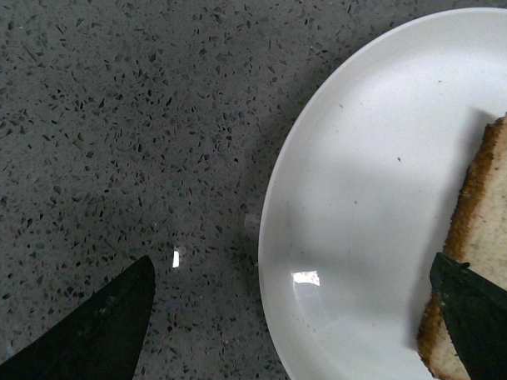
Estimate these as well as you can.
the bread ahead of fingertips along the tool axis (meters) = 0.027
required lateral move for the bread = right
